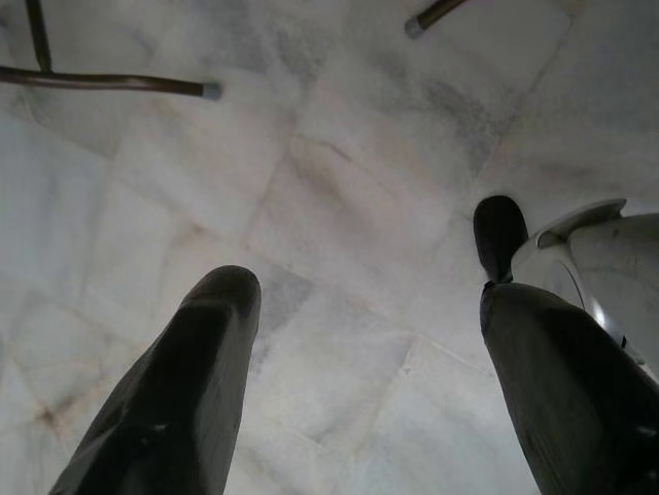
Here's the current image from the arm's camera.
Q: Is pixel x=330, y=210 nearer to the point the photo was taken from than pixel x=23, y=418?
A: Yes.
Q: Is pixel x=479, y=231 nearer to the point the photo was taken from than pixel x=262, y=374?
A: Yes.
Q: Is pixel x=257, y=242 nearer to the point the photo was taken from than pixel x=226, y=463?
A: No.
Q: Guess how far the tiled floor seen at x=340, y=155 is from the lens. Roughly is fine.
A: Roughly 65 centimeters.
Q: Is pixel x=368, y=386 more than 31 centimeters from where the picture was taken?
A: Yes.
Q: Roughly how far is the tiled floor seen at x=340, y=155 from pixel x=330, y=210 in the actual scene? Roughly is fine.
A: Roughly 9 centimeters.
